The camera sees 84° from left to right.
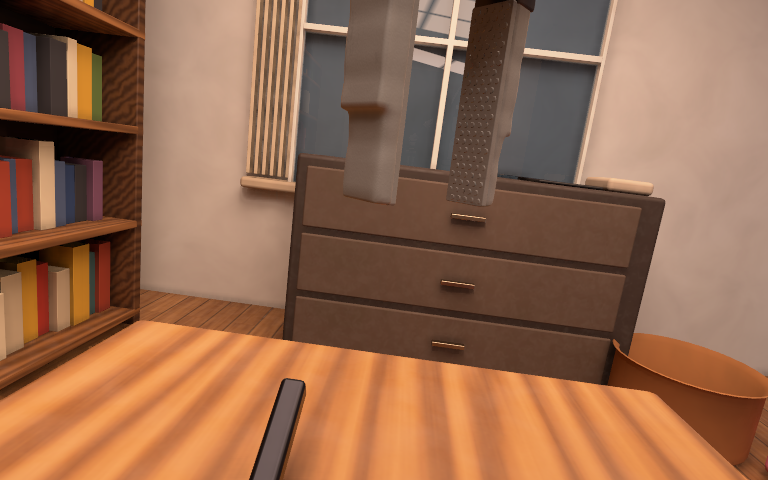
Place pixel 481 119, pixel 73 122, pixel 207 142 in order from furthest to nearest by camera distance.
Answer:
pixel 207 142
pixel 73 122
pixel 481 119

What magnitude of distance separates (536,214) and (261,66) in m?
1.621

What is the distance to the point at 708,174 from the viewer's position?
7.622 feet

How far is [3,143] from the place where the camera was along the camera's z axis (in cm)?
159.0

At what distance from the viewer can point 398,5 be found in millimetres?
154

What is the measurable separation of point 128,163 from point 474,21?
85.83 inches

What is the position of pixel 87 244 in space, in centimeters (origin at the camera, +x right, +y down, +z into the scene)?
(-131.3, 2.0, 188.3)

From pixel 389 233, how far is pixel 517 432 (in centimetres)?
152.3

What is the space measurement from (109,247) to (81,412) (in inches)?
79.58

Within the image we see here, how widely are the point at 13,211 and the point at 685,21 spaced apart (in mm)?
3143

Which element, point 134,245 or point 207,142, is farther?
point 207,142

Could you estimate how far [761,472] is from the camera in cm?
158.3

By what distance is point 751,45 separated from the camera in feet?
7.216

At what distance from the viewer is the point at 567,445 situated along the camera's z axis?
36.8 centimetres

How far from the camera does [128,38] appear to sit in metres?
1.889

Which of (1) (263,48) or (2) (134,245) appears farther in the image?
(1) (263,48)

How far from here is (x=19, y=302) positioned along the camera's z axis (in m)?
1.598

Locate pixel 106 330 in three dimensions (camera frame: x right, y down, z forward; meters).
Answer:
(-1.259, 0.411, 1.929)

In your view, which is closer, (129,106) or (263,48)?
(129,106)

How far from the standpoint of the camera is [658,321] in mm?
2483

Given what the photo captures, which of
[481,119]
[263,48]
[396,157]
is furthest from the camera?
[263,48]

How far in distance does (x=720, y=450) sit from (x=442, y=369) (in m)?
1.714

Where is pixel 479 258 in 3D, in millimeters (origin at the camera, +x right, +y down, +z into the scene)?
(423, 82, 1881)
